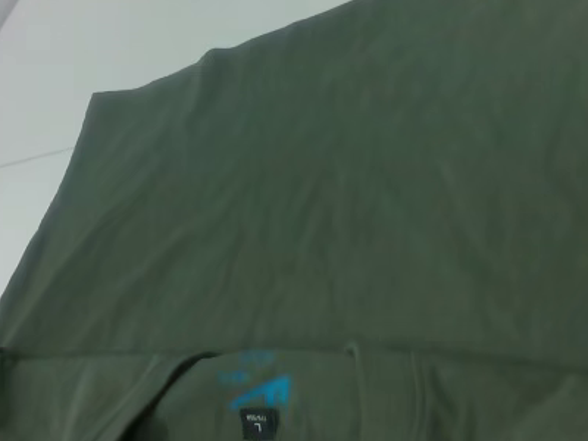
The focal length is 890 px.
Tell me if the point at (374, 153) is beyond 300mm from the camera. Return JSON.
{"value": true}
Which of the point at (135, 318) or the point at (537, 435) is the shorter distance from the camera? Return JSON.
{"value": "point at (537, 435)"}
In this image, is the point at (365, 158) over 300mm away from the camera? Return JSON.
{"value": true}
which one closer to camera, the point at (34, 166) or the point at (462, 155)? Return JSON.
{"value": "point at (462, 155)"}
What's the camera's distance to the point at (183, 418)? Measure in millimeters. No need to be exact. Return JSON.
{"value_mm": 424}
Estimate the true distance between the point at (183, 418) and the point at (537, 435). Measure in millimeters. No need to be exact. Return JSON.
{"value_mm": 180}
